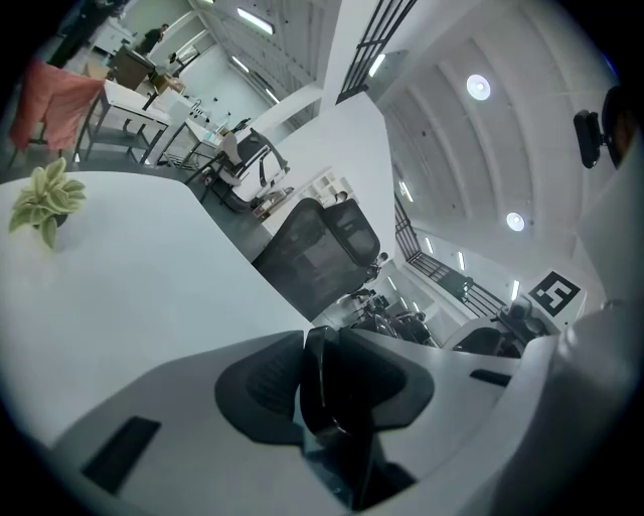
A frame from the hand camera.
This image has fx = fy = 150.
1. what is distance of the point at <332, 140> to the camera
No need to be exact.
2.9 metres
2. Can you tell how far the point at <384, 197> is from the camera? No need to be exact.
3.4 metres
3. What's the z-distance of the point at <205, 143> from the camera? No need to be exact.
1.4 metres
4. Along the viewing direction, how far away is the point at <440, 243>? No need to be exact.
6.2 metres
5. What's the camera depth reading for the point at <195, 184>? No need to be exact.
1.6 metres
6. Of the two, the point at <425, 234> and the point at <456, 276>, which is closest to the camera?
the point at <456, 276>
